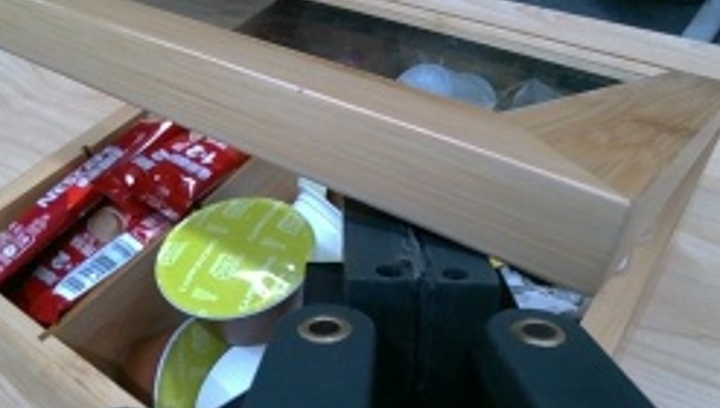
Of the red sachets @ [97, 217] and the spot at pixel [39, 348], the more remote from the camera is the red sachets @ [97, 217].
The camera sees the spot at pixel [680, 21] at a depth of 65.0 in.
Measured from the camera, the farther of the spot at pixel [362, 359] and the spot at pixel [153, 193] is the spot at pixel [153, 193].
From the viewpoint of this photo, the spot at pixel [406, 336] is 3.2 in away.
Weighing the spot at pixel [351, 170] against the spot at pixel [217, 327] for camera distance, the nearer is the spot at pixel [351, 170].
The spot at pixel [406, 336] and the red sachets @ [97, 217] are 8.3 in apart.
